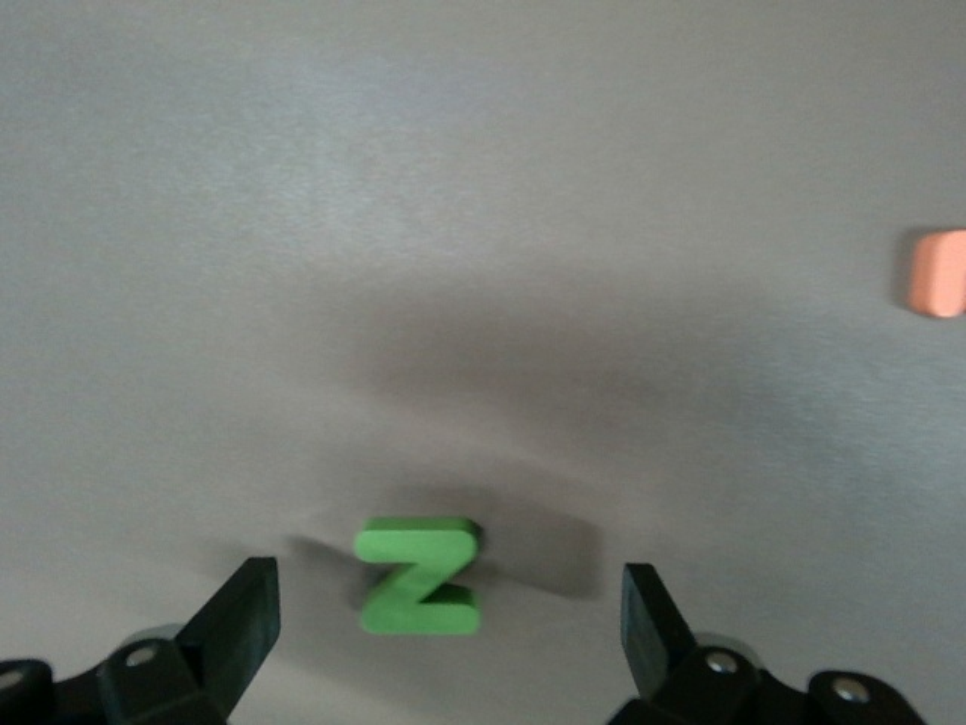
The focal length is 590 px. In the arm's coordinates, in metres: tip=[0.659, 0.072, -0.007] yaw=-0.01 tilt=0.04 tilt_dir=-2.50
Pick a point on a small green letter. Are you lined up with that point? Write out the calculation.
Small green letter: at (414, 603)
Going straight down, the gripper lands at: (451, 590)
Offset right in the image ≈ -0.008 m
Offset up in the image ≈ 0.002 m
Image right, in the arm's axes = (cos(yaw), sin(yaw)) = (cos(-0.01), sin(-0.01)) = (1.000, -0.010)
Image up, in the arm's axes = (-sin(yaw), cos(yaw)) = (0.010, 1.000)
Move = offset right × image right + offset up × image up = -0.008 × (1.000, -0.010) + 0.002 × (0.010, 1.000) = (-0.008, 0.002) m
New position = tip + move = (0.659, 0.072) + (-0.008, 0.002) = (0.651, 0.074) m
Length of the move = √((-0.008)² + 0.002²) = 0.008 m
Lined up (within 0.02 m)? 0.008 < 0.02, so yes
